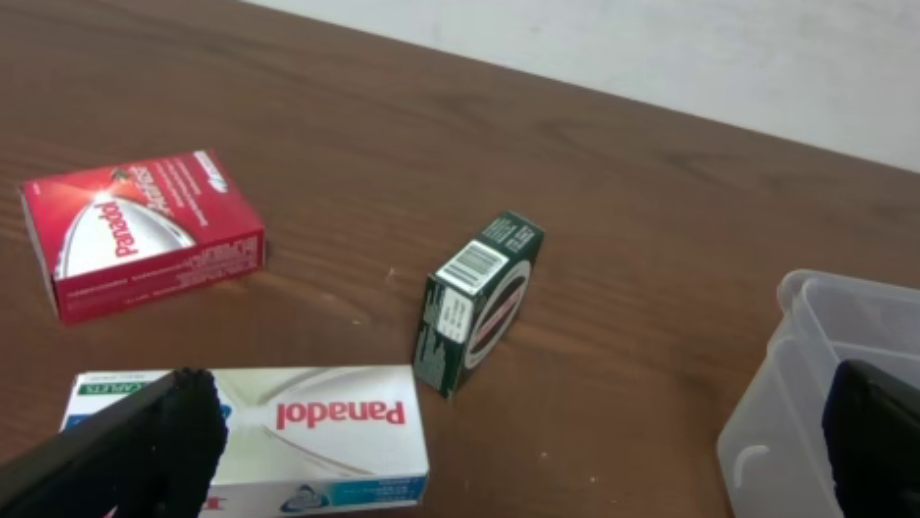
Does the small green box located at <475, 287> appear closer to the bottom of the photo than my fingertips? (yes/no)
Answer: No
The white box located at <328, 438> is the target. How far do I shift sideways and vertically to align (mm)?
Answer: Left by 65 mm / down by 115 mm
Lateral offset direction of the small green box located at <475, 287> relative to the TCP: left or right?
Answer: Left
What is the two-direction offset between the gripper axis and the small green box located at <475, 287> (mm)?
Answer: Left by 13 mm / down by 85 mm
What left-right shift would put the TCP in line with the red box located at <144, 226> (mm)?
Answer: Left by 166 mm
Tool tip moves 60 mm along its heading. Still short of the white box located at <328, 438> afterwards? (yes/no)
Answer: Yes
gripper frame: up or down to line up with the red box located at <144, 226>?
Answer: Down
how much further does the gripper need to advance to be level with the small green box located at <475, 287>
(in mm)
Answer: 143 mm
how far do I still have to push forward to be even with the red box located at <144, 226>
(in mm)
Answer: 177 mm
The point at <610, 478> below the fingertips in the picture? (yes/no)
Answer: Yes
